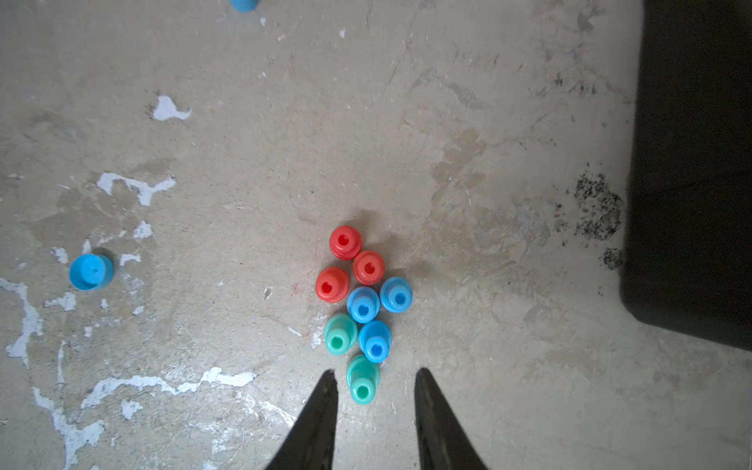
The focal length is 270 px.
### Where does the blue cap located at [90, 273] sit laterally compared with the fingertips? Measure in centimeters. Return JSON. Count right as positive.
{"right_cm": -22.5}

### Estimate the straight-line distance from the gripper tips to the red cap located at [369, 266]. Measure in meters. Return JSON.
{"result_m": 0.101}

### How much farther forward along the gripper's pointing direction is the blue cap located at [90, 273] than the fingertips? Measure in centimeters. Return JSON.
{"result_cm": 10.9}

